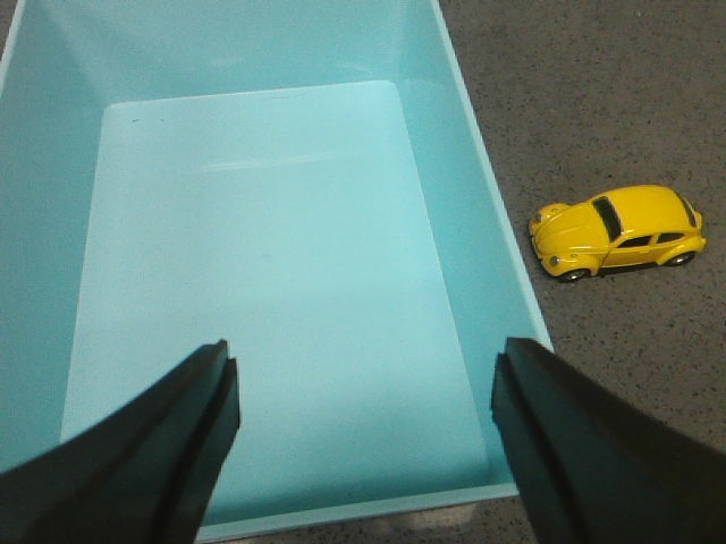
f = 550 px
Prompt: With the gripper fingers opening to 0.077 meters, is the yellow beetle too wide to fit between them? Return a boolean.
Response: false

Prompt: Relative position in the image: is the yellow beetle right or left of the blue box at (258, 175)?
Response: right

